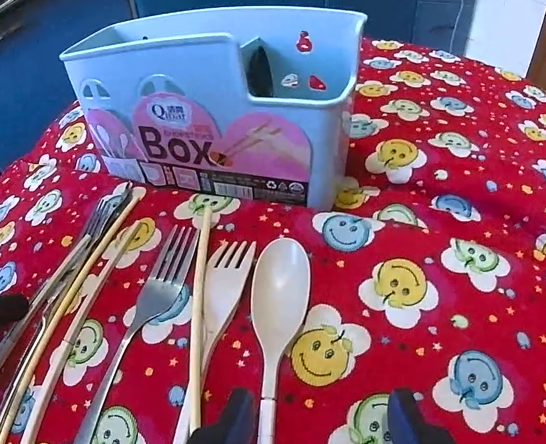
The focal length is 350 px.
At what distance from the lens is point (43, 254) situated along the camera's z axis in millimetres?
220

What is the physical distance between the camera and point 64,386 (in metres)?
0.15

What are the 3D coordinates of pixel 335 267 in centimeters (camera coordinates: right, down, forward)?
(3.2, 2.3, 17.7)

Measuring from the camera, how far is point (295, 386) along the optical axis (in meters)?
0.14

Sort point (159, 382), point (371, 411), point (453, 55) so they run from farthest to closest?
point (453, 55) > point (159, 382) > point (371, 411)

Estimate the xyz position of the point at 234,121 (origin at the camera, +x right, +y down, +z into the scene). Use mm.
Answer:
(-21, -55, 185)

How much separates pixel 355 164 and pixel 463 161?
0.08 m

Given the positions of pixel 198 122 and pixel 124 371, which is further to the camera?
pixel 198 122

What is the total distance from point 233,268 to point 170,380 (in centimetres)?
6.4

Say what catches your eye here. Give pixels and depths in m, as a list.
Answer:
- cream fork (220,304): 0.164 m
- cream spoon (274,322): 0.153 m

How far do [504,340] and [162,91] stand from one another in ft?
0.73

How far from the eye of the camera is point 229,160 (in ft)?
0.68

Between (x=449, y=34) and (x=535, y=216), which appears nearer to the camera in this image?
(x=535, y=216)

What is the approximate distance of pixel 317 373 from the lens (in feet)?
0.46

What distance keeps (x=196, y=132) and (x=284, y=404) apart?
152 millimetres

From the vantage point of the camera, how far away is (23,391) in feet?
0.49

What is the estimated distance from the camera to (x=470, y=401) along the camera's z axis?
12.0cm

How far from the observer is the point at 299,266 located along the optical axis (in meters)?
0.17
